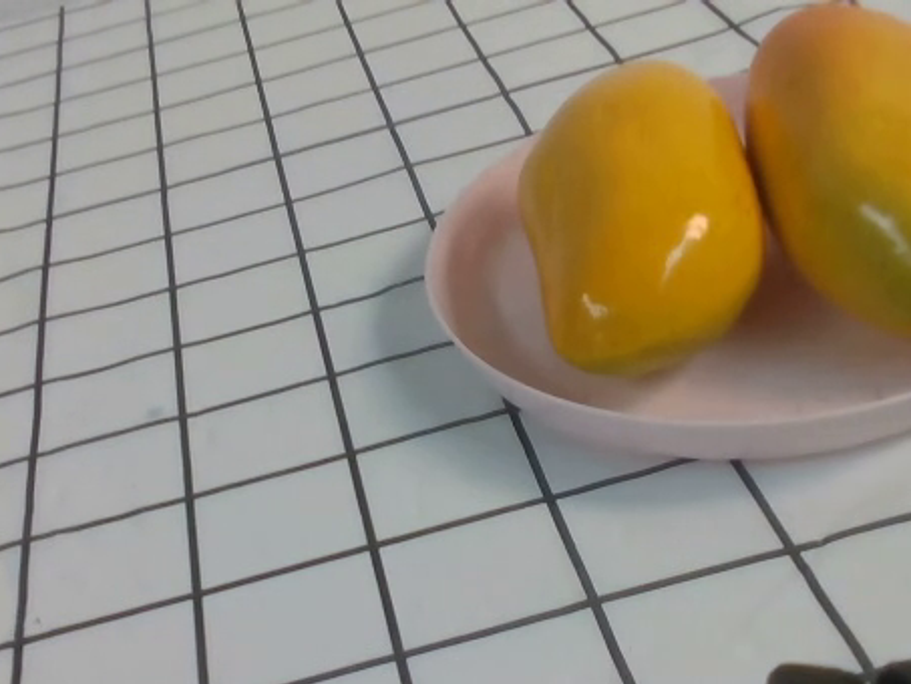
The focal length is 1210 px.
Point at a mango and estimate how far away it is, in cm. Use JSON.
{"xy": [634, 186], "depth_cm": 31.8}
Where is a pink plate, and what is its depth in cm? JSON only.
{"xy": [805, 381], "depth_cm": 33.0}
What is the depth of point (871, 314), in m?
0.311
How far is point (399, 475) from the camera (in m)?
0.341
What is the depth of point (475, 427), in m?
0.350
